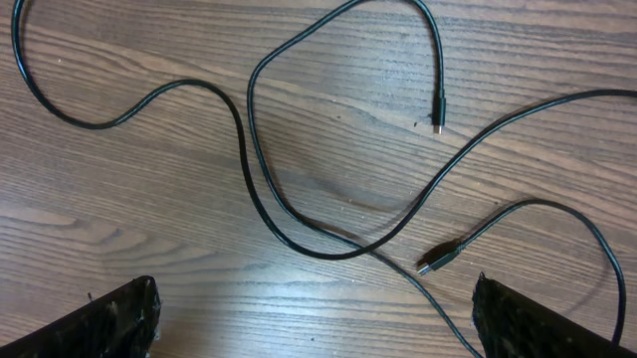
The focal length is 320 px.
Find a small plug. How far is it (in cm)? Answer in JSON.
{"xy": [445, 252], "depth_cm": 29.4}
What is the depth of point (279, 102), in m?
0.27
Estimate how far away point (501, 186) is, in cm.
28.3
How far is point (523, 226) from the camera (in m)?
0.29
